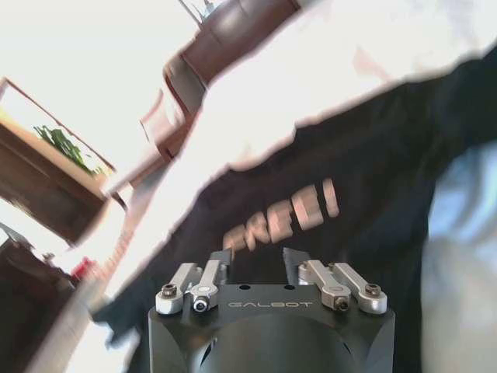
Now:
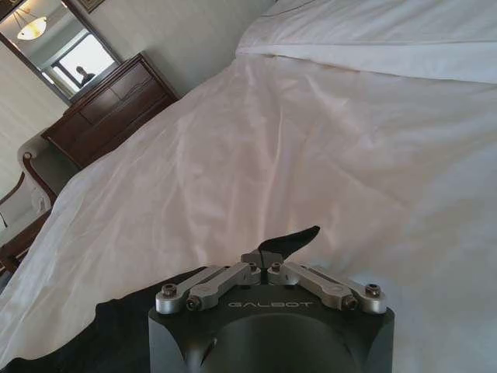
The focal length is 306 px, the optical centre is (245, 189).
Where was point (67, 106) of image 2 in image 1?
[198, 28]
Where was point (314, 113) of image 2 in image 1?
out of view
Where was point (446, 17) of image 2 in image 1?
out of view
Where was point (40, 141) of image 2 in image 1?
[178, 61]
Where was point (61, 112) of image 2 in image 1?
[194, 34]
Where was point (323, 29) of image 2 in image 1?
out of view
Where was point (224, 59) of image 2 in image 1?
out of view
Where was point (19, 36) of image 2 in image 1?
out of view
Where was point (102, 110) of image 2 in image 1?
[231, 29]
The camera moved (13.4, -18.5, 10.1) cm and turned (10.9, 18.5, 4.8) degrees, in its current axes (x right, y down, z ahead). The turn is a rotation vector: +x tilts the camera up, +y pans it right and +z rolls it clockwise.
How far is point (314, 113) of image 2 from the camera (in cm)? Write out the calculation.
In image 1: out of view, so can't triangulate
Estimated depth ≈ 52.5 cm
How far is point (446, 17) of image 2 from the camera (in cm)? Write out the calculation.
In image 1: out of view, so can't triangulate
Estimated depth ≈ 36.4 cm
